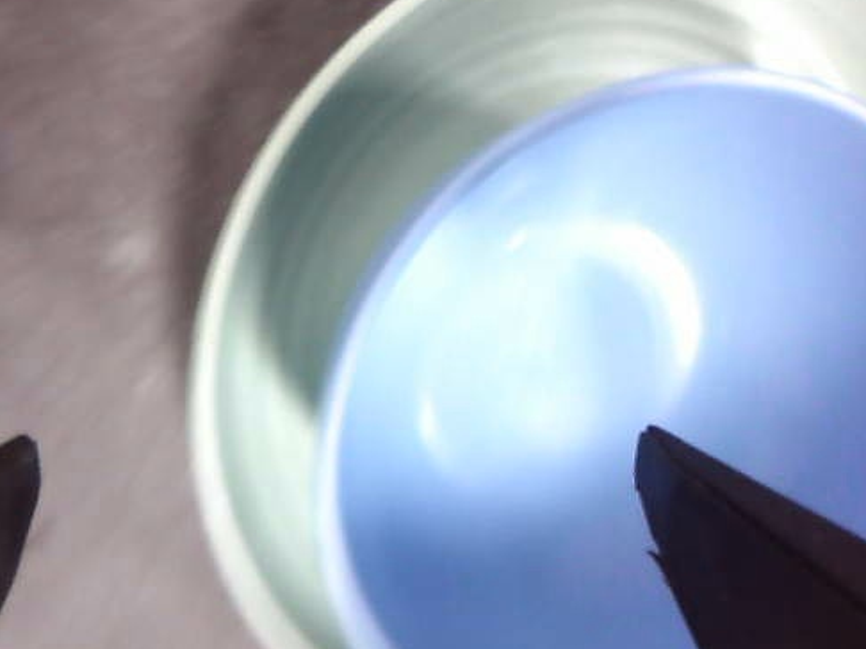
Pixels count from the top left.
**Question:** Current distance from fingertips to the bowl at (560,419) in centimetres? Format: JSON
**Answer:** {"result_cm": 9.2}

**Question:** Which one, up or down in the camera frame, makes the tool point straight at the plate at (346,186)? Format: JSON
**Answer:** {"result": "up"}

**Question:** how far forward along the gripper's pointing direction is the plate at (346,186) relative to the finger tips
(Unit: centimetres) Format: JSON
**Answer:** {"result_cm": 7.3}

